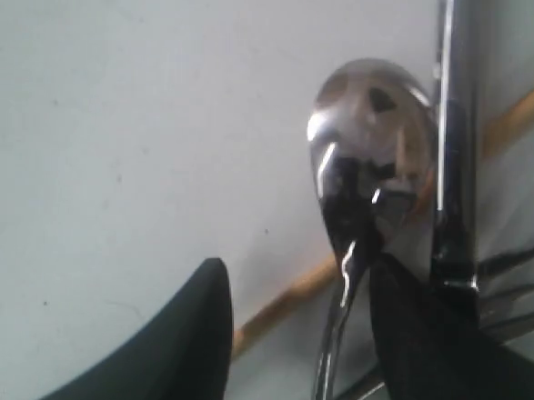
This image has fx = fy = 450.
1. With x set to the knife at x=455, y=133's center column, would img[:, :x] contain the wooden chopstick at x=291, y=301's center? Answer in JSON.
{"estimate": "yes"}
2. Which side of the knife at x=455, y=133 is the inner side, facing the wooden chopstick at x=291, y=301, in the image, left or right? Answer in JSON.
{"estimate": "left"}
